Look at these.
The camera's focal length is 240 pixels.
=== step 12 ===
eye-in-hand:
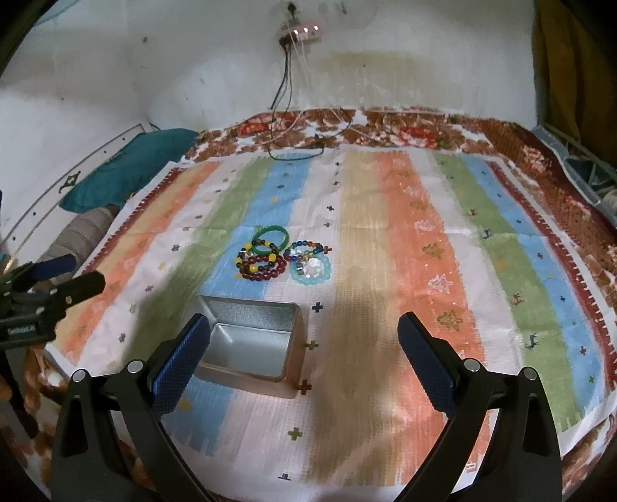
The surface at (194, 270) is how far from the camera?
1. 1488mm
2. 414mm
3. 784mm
2.
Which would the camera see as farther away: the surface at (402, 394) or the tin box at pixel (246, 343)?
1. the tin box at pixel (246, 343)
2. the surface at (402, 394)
1.
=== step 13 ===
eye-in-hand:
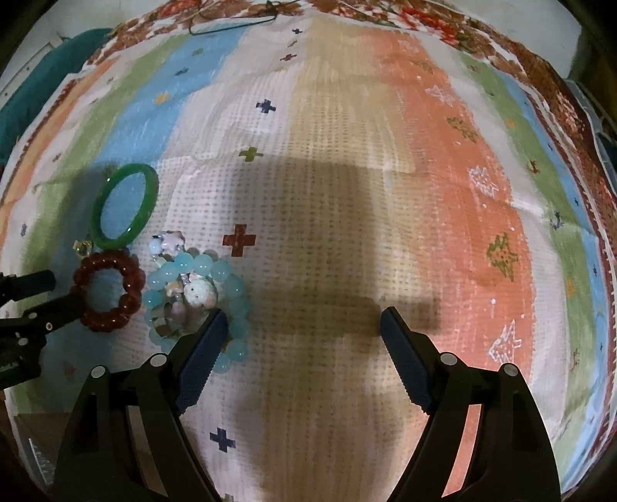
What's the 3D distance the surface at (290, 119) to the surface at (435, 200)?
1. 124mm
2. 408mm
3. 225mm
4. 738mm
1.
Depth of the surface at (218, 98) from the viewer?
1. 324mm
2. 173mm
2.
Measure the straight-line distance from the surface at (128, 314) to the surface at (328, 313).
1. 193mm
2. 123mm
2.
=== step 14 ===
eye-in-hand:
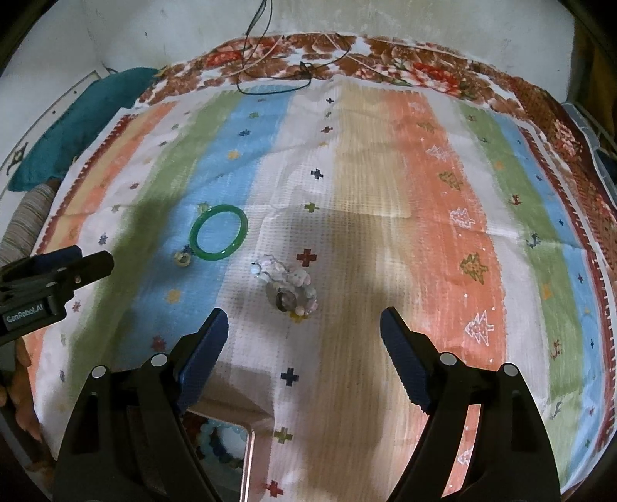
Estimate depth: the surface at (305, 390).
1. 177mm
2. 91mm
1.
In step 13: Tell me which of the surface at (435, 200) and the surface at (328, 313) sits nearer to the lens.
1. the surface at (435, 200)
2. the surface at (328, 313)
2.
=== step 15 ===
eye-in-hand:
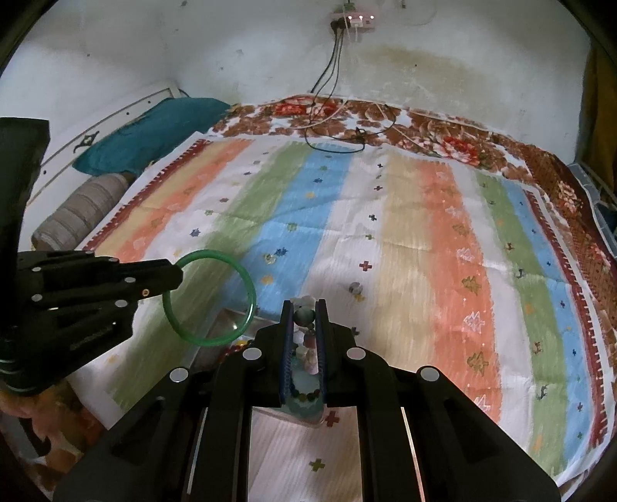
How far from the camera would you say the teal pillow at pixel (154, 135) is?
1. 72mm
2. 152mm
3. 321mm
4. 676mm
4.
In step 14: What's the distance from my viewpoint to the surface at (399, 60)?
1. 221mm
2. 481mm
2.
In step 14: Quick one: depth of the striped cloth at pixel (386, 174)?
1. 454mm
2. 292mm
2.
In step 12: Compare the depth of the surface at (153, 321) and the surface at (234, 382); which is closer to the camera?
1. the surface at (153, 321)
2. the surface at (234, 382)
2.
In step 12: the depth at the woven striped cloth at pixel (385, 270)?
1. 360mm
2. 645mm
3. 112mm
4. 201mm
1.
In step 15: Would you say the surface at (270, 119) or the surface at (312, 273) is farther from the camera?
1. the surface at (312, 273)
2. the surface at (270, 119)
2.
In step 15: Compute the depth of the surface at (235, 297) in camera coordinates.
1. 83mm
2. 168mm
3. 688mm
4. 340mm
4.
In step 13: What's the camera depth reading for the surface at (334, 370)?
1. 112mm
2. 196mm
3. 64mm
1.
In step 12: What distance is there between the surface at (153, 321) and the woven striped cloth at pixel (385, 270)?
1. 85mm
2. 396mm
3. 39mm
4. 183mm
2.
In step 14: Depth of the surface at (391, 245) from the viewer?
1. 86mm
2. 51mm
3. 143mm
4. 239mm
4.
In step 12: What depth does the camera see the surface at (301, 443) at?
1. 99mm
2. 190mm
2.
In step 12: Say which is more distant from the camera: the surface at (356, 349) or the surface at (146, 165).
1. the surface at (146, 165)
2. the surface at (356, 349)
1.
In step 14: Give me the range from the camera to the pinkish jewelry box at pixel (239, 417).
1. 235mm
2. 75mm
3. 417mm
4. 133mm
4.
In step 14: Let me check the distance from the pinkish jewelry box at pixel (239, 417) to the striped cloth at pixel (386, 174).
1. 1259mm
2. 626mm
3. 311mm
3.
